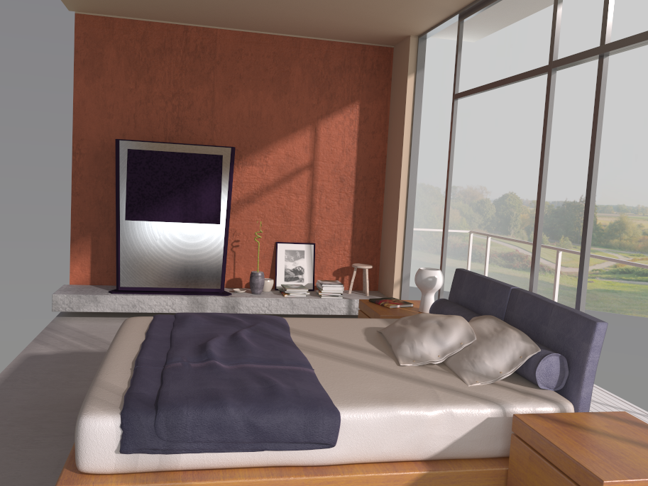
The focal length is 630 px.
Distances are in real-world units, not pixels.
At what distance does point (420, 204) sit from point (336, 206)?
1753 cm

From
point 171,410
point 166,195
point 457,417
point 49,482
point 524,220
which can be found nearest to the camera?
point 171,410

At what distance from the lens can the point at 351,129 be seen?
732 centimetres

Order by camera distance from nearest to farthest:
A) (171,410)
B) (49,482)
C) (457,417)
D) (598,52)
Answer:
(171,410) → (457,417) → (49,482) → (598,52)

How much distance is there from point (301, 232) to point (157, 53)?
2.51m

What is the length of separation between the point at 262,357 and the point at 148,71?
14.9 feet

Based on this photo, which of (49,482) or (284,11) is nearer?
(49,482)

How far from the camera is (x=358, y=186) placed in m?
7.40

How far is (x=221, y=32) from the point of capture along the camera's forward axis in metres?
6.91

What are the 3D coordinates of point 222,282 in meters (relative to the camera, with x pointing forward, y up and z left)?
(6.72, -0.42, 1.08)

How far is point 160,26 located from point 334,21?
191 centimetres

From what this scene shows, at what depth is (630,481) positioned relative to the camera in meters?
2.16

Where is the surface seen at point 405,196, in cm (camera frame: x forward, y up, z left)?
(692, 51, -90)

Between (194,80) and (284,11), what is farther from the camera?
(194,80)

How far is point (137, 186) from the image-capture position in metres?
6.50

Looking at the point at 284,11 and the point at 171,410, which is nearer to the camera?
the point at 171,410

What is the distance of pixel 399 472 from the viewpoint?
270cm

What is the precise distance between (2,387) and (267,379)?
8.09 feet

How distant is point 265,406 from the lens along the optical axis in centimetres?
262

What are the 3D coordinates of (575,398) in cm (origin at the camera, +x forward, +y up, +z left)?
(305, -76, -122)

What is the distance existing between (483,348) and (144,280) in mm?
4221

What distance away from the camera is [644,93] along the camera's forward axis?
813 inches

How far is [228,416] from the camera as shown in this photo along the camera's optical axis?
8.38 feet
